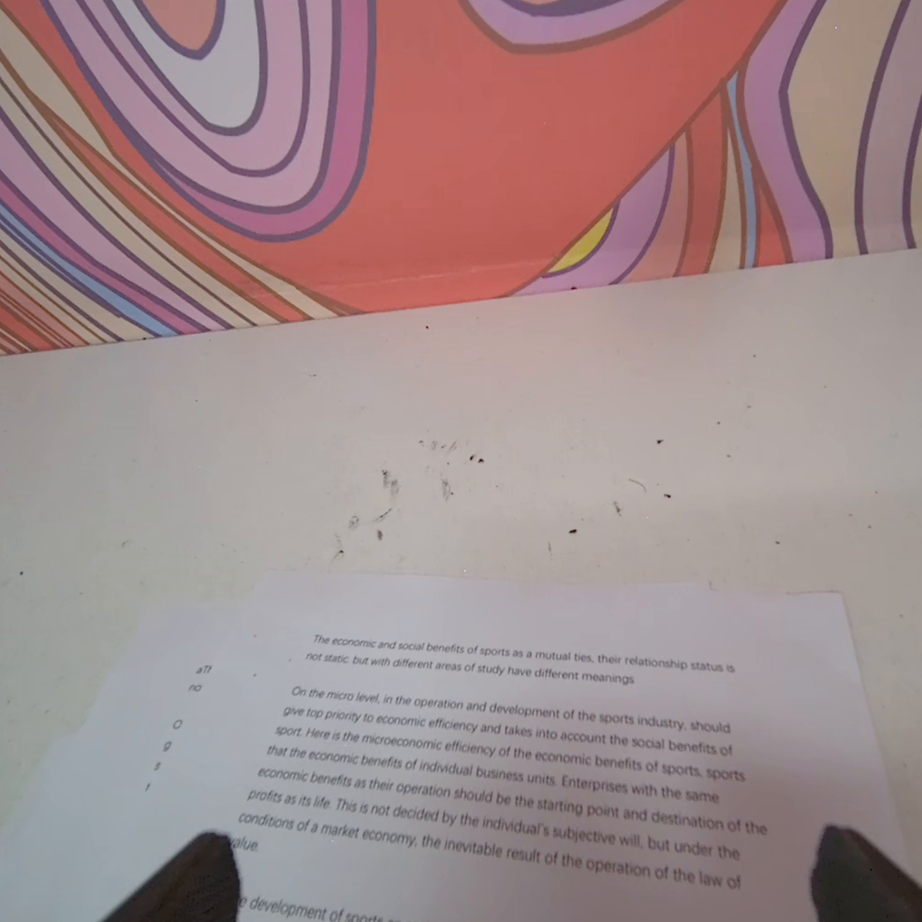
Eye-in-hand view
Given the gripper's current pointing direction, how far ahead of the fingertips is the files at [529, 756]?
0.071 m
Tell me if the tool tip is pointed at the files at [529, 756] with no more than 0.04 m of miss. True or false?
false
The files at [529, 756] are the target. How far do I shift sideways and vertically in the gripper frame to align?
right 0.004 m / down 0.055 m
